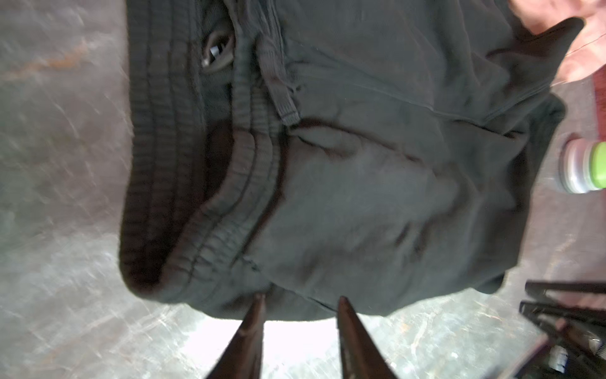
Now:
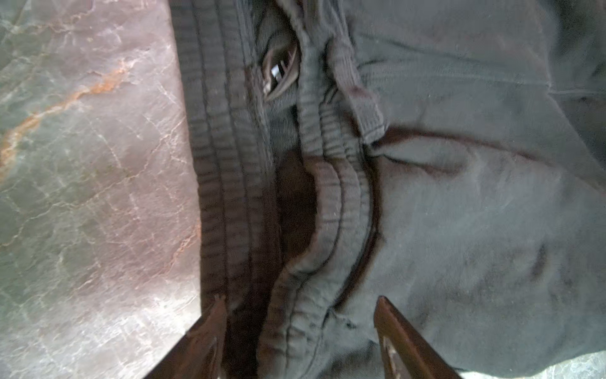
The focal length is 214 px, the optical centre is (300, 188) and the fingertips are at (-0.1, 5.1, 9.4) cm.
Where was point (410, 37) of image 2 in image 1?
[329, 49]
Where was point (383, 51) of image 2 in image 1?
[309, 55]
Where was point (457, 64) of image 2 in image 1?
[365, 78]
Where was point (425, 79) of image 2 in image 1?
[342, 85]
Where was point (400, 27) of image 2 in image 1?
[322, 40]
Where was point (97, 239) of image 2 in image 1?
[51, 199]
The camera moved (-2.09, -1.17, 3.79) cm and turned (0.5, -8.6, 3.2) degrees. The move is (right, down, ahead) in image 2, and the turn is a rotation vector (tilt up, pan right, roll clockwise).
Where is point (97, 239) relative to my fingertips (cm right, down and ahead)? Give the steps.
Same point in image 1: (51, 199)
Lens distortion: small, but non-square pixels can throw off triangulation
Depth by eye: about 12.9 cm
Right of the camera: about -12.3 cm
Down from the camera: about 2.9 cm
Offset = (right, down, depth) - fingertips = (-12.3, 2.9, 12.9) - (-0.1, 5.1, 9.4) = (-12.2, -2.2, 3.5) cm
Between the fingers? no
